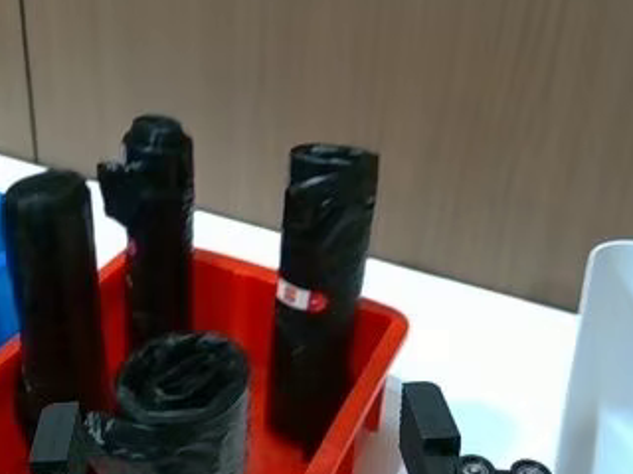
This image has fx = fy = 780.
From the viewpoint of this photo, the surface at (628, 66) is 49.8 centimetres away.
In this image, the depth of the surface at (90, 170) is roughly 70.6 centimetres.
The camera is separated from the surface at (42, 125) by 70.0 centimetres.
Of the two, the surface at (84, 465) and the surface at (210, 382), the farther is the surface at (210, 382).
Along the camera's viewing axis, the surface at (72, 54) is 65.2 centimetres out.
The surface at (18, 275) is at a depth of 34.0 centimetres.
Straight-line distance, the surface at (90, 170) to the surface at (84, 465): 58.9 centimetres.
